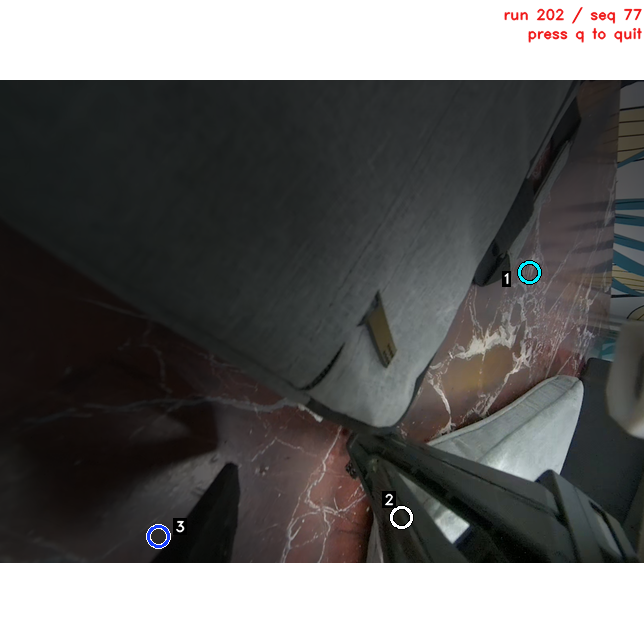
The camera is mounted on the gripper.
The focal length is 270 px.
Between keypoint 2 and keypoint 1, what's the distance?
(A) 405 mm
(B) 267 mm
B
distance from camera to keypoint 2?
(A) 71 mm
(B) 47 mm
A
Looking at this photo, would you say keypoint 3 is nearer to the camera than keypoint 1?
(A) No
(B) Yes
B
